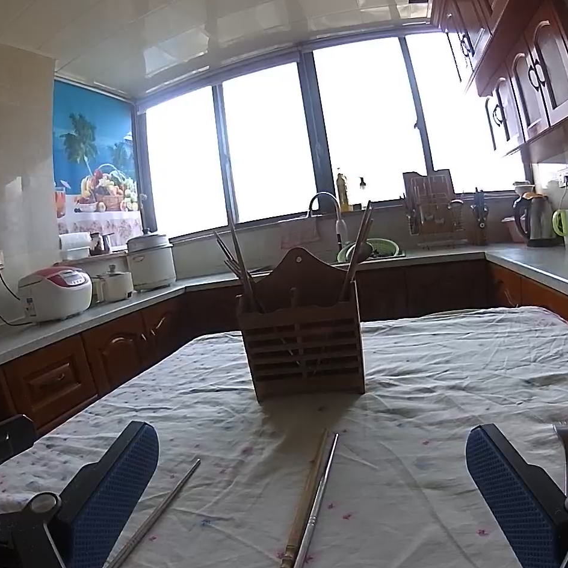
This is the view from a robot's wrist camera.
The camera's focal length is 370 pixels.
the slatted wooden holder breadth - 14.6 cm
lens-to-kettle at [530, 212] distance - 138.4 cm
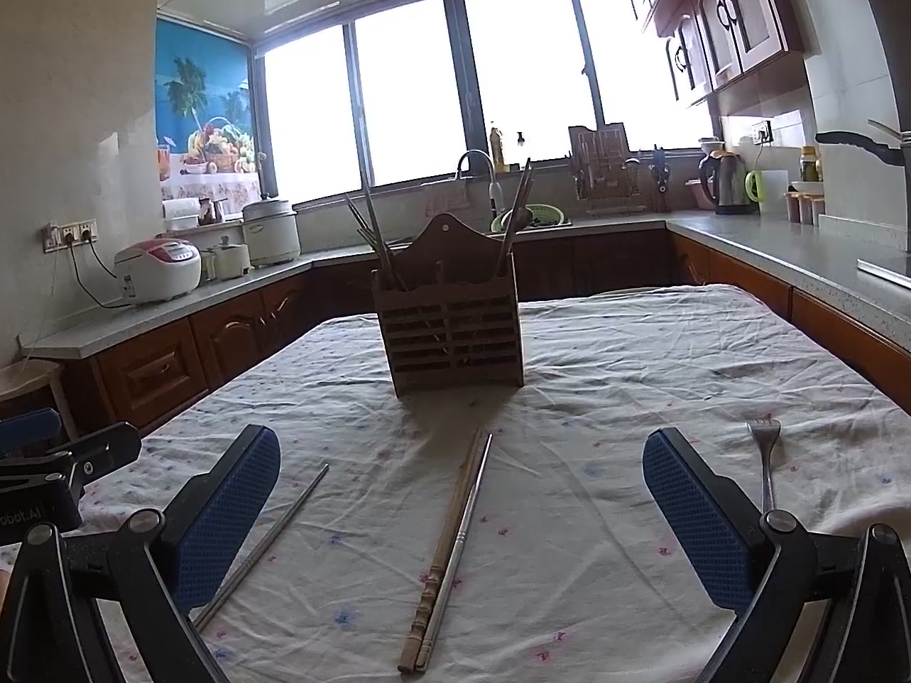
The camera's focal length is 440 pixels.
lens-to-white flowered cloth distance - 16.3 cm
